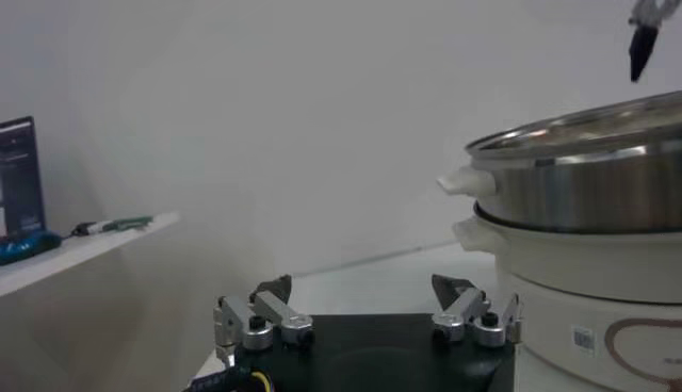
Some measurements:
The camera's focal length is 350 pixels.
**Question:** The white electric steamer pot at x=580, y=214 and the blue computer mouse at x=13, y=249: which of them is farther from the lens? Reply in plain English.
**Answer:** The blue computer mouse, I'd say.

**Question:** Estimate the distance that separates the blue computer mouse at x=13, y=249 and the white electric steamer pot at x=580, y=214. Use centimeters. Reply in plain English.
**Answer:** They're about 66.4cm apart.

